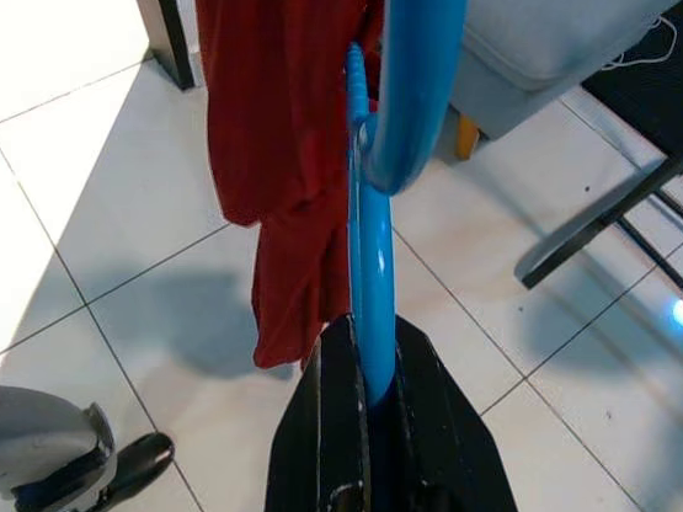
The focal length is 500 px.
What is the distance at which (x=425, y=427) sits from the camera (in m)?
0.069

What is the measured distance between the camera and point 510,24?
741 mm

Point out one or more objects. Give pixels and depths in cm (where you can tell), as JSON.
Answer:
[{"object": "blue hanger", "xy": [373, 280]}, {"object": "grey ottoman", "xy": [560, 35], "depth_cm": 73.3}, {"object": "hanging red garment", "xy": [283, 145]}]

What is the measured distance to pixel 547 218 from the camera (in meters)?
1.012

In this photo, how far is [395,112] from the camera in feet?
0.186

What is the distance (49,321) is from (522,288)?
0.863 metres

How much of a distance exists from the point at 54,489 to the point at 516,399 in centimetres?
70.3

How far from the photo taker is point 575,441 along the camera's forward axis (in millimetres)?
833

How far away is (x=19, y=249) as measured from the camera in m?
0.907

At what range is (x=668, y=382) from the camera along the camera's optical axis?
0.887m

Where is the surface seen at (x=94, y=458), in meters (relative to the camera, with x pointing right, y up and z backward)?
(-0.225, -0.184, -0.439)

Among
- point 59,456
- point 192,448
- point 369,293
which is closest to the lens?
point 369,293

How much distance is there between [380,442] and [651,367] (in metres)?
1.002

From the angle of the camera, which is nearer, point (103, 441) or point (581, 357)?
point (103, 441)

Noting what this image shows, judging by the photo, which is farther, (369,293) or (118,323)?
(118,323)

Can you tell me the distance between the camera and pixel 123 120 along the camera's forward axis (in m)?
1.045

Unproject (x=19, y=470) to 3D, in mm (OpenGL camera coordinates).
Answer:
(-247, -164, -366)

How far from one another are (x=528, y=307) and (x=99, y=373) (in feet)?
2.537
